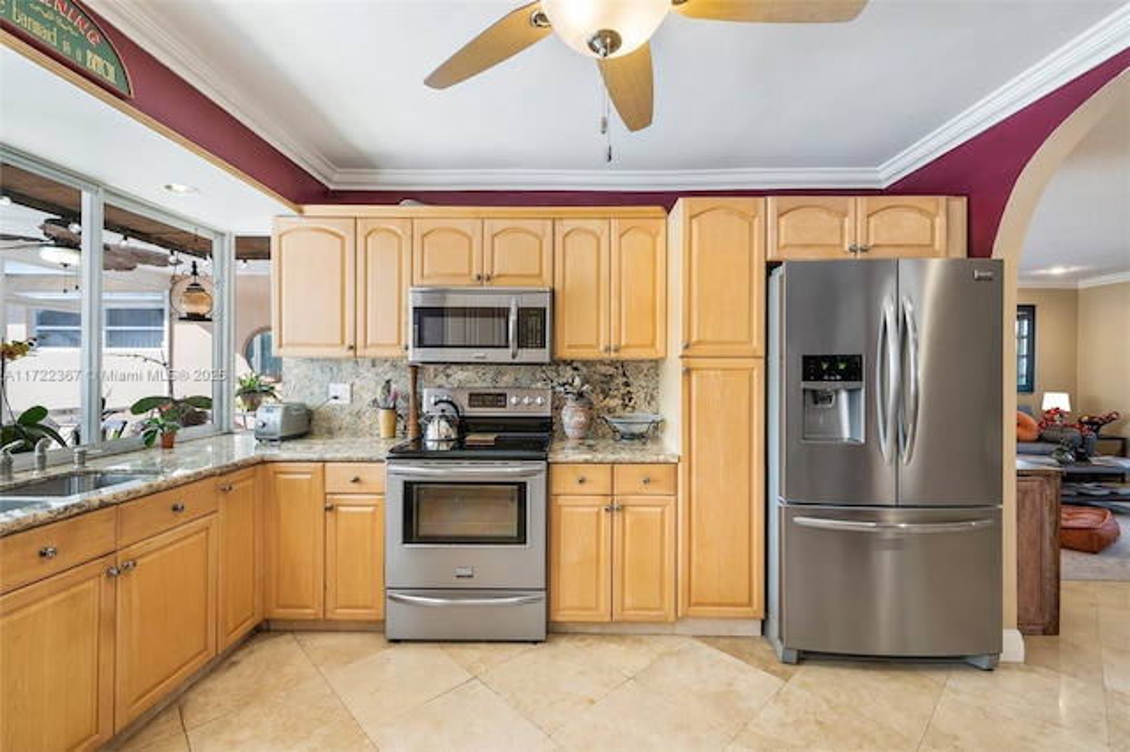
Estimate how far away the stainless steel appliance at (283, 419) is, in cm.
270.5
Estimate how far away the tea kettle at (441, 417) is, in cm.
272.7
